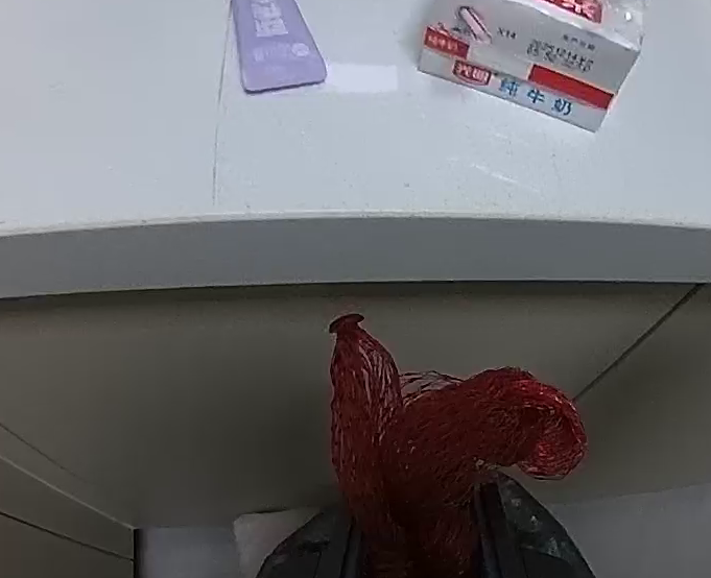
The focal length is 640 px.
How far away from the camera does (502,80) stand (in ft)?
0.642

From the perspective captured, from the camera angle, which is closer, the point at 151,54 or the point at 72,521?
the point at 151,54

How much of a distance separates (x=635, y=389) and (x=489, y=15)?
0.294m

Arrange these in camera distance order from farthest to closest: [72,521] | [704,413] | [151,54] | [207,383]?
[72,521], [704,413], [207,383], [151,54]

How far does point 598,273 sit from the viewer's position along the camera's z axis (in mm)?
207

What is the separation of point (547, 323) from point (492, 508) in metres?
0.203

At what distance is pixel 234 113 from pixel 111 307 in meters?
0.102

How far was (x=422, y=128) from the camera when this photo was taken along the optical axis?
19.3cm

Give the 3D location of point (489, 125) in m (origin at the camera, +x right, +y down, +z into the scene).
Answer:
(0.041, -0.052, 0.196)

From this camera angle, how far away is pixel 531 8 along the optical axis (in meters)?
0.168

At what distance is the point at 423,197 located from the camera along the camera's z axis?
18.1 cm

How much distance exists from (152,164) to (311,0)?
0.091m

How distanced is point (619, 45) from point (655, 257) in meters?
0.074

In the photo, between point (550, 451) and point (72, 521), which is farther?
point (72, 521)

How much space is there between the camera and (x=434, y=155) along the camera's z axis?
188 millimetres

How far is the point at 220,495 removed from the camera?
60.8 centimetres

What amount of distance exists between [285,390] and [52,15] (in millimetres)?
223

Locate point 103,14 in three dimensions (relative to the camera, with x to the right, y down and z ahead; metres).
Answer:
(-0.096, -0.105, 0.214)

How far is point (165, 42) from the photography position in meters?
0.207

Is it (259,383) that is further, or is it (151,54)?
(259,383)

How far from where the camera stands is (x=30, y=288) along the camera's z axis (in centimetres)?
19.2

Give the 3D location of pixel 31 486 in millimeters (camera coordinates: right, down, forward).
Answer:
(-290, 165, 497)

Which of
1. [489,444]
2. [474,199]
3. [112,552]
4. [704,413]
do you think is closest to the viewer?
[489,444]
